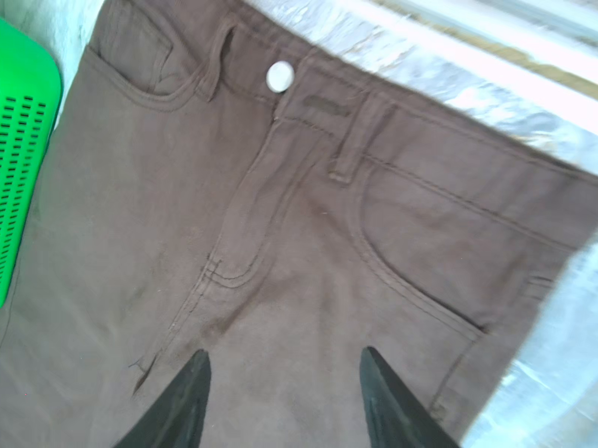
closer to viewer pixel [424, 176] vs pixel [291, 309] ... pixel [424, 176]
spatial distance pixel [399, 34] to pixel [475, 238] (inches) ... 5
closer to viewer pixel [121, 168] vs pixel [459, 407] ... pixel [459, 407]
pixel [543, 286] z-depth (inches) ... 6
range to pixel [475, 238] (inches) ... 6
